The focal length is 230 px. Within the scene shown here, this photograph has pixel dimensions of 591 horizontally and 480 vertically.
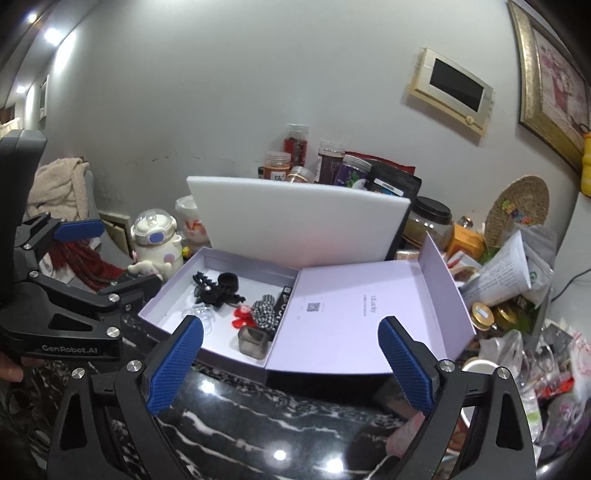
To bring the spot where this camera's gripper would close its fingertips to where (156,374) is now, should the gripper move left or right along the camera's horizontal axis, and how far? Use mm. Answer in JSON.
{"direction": "left", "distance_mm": 50}

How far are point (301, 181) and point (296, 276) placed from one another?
0.196 meters

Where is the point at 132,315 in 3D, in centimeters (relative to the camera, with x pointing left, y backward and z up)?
(30.8, -35.2, -12.3)

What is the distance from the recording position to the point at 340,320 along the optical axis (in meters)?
0.296

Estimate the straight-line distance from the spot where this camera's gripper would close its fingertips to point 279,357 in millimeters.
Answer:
170

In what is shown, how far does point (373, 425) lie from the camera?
239 mm

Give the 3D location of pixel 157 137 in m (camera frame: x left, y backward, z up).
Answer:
(0.470, -0.627, 0.405)

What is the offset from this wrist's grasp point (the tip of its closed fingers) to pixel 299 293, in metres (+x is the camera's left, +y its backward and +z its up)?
(-0.013, -0.245, -0.032)

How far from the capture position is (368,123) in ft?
1.551

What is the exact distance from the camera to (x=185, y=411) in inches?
9.22

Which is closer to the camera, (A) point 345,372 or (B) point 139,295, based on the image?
(B) point 139,295

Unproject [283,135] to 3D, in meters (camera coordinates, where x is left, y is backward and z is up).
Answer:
(0.022, -0.545, 0.307)

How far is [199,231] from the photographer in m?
0.516

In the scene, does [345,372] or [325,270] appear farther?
[325,270]

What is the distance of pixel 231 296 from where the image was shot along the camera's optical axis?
0.397m

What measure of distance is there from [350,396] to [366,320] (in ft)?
0.408

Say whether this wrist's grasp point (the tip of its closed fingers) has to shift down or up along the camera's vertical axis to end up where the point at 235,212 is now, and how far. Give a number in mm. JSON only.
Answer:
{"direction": "up", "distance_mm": 103}

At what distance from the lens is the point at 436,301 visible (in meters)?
0.260

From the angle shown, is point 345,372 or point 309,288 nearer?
point 345,372

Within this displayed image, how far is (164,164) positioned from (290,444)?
85.2cm

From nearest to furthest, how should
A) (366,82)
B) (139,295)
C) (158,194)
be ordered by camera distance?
1. (139,295)
2. (366,82)
3. (158,194)

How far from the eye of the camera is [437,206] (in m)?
0.457

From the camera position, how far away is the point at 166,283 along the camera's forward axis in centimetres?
36.2

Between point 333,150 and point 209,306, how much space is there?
40.4 centimetres

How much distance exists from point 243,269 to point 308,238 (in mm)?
168

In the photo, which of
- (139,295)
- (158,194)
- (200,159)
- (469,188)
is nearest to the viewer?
(139,295)

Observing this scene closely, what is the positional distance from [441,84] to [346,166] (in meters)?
0.351
